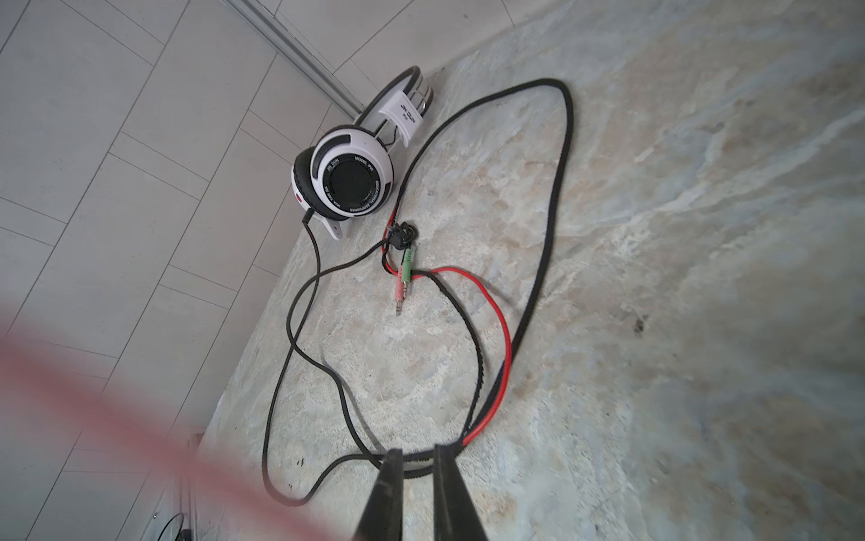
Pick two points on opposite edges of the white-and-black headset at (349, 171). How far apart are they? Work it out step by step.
Physical size: about 19.1 cm
Opposite edges: (303, 208), (424, 113)
Size in the image = sqrt((424 - 303)^2 + (208 - 113)^2) = 154 px
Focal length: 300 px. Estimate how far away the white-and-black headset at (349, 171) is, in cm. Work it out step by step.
Distance from the camera = focal length * physical size / size in the image = 300 * 19.1 / 154 = 37.2 cm
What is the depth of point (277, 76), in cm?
59.6
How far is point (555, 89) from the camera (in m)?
0.257
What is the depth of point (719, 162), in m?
0.155
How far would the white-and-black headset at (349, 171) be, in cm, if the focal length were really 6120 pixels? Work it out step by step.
Distance from the camera = focal length * physical size / size in the image = 6120 * 19.1 / 154 = 759.0 cm
